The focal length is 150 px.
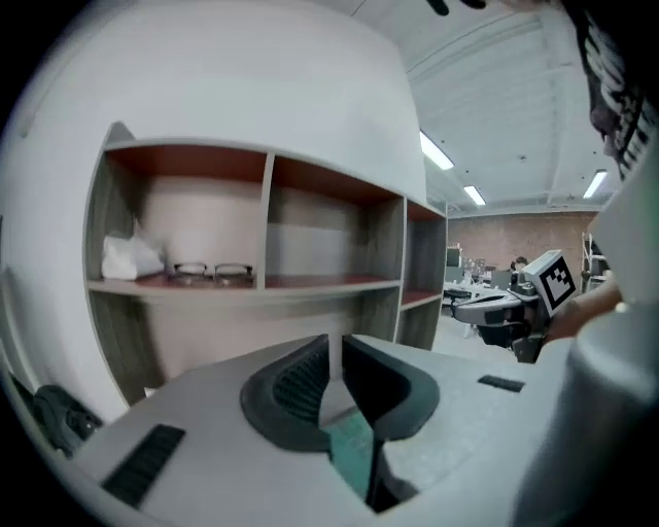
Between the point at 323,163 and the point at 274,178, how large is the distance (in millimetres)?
112

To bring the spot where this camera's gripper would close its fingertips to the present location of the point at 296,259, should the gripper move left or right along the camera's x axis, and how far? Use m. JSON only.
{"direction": "left", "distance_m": 0.094}

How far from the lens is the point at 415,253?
1.859 feet

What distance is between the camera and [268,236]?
329 millimetres

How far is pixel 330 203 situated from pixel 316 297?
9.94 inches

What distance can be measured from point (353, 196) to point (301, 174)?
0.501ft

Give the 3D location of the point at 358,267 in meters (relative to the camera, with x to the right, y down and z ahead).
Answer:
(0.080, 0.015, 0.455)

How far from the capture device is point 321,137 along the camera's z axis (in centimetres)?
36.1

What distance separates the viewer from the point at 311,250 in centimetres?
38.1

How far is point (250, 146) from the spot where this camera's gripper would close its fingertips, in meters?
0.268

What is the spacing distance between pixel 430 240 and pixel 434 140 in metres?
2.435

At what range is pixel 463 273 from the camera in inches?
78.04

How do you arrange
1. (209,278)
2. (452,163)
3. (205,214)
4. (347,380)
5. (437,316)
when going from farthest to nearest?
(452,163), (437,316), (205,214), (209,278), (347,380)

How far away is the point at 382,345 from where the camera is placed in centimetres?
8.5

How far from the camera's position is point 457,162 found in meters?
2.069

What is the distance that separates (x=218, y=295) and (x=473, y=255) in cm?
592.4

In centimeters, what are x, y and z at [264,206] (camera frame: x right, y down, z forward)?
(-9.6, -7.9, 20.3)

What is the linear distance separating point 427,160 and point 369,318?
308.1 cm

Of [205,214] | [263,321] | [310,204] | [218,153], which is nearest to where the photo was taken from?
[218,153]

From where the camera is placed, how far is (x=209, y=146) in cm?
15.8

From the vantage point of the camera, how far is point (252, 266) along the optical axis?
12.41 inches

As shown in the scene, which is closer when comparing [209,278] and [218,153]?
[218,153]

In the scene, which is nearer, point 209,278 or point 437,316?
point 209,278

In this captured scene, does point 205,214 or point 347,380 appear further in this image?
point 205,214

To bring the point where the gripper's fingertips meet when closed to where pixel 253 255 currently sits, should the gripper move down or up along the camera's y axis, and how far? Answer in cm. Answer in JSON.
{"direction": "up", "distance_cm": 6.7}

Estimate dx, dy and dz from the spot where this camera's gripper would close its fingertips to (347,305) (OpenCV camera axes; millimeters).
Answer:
(38, 75, 338)

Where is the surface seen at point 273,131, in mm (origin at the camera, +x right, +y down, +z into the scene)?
(-144, -322, 301)
